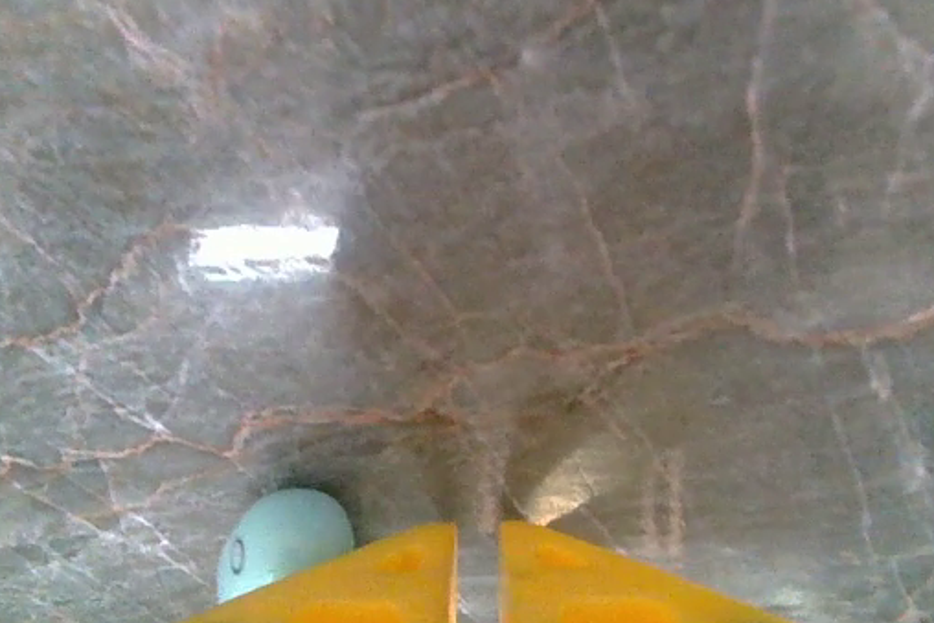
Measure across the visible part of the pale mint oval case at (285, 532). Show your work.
True size ≈ 1.6 cm
Endpoints: (219, 559), (342, 510)
Size in the image = √((342 - 219)² + (559 - 510)²) = 132 px
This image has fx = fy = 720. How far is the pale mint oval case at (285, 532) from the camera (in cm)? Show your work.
Depth = focal length × true size / size in the image = 720 × 1.6 / 132 = 8.7 cm
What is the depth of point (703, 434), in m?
0.079
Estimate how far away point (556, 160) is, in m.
0.061
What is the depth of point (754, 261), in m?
0.065
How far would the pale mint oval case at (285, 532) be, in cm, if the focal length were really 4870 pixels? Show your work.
Depth = focal length × true size / size in the image = 4870 × 1.6 / 132 = 59.0 cm
